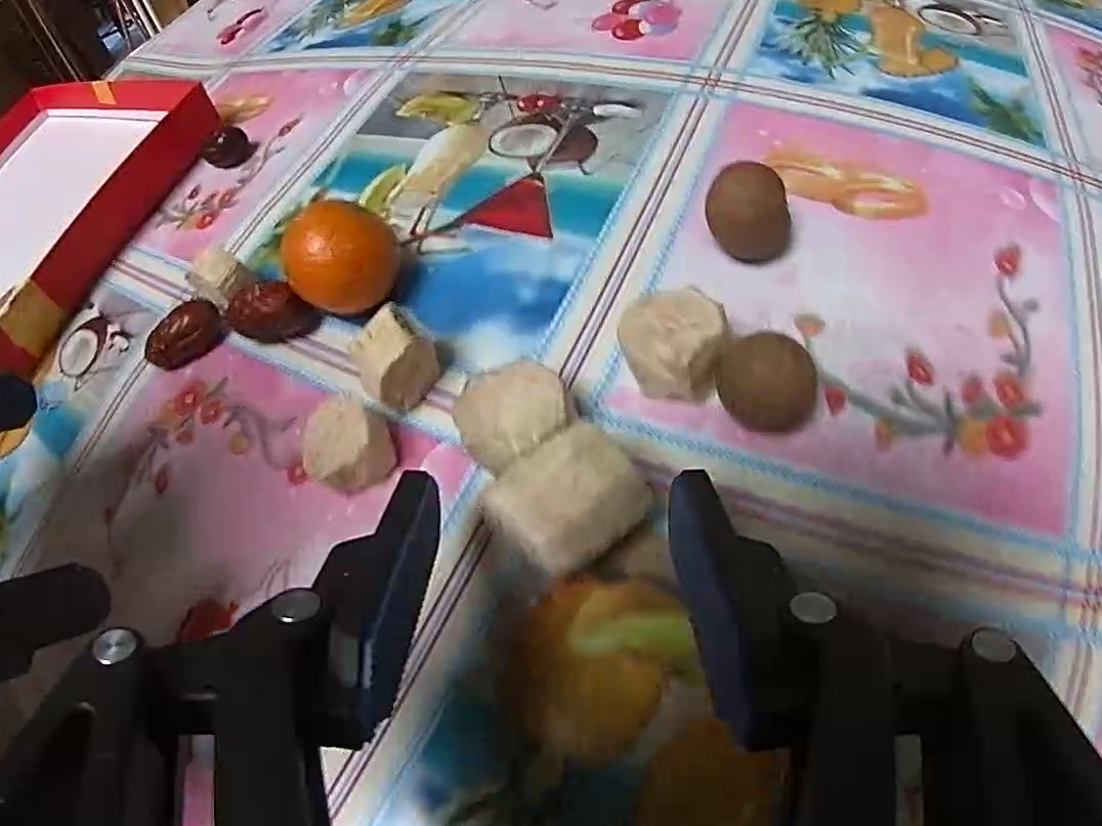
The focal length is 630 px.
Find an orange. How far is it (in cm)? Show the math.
Position in the image: (338, 250)
Opposite edges: (313, 305), (365, 210)
Size in pixels = √((365 - 313)² + (305 - 210)²) = 108 px
Actual size ≈ 3.0 cm
Depth = focal length × actual size / size in pixels = 630 × 3.0 / 108 = 17.5 cm
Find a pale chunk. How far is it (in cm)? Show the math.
Position in the image: (577, 494)
Opposite edges: (515, 544), (624, 454)
Size in pixels = √((624 - 515)² + (544 - 454)²) = 141 px
Actual size ≈ 2.7 cm
Depth = focal length × actual size / size in pixels = 630 × 2.7 / 141 = 12.1 cm
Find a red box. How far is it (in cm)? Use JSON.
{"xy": [25, 226], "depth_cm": 26.8}
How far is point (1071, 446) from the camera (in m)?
0.116
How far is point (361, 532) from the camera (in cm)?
14.3
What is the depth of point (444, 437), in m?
0.155
